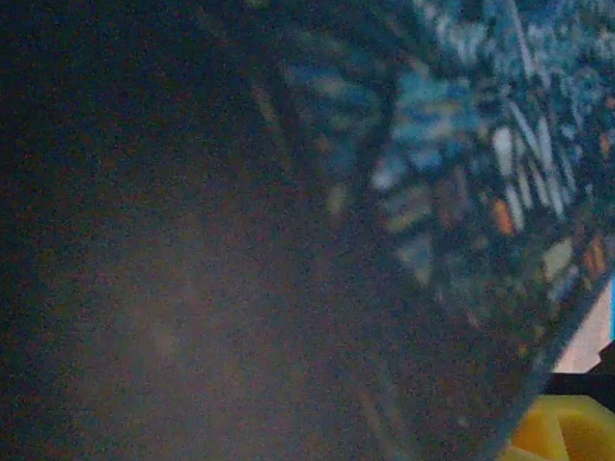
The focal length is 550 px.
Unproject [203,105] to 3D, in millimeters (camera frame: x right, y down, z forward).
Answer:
(-9, -10, 46)

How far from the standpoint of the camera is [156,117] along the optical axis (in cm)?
4.3

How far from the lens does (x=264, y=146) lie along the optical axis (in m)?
0.051

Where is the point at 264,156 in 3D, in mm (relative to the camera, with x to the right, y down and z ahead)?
(-4, -7, 51)

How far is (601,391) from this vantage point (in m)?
0.116

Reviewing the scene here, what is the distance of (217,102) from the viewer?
0.047 m

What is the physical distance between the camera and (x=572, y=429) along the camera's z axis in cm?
11.2

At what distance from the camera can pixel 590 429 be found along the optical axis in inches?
4.32

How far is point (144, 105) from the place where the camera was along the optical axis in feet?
0.138

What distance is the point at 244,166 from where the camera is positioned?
0.049m

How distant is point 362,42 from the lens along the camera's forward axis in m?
0.062
